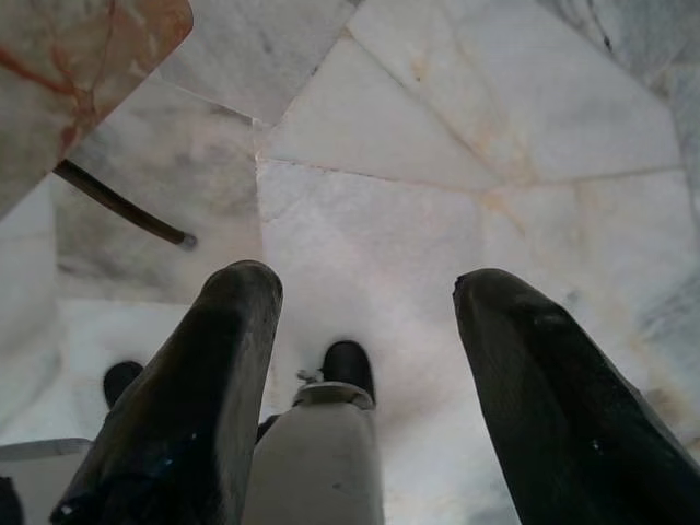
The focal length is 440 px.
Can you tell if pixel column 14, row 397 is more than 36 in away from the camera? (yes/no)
No

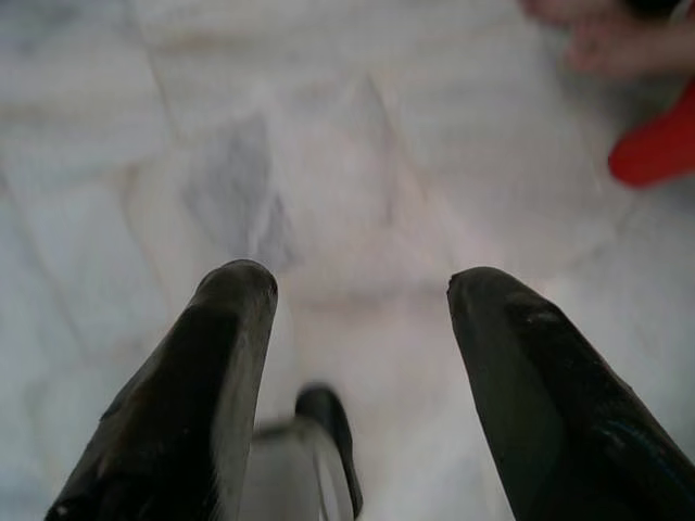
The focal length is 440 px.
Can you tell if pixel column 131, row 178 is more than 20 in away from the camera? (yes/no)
Yes

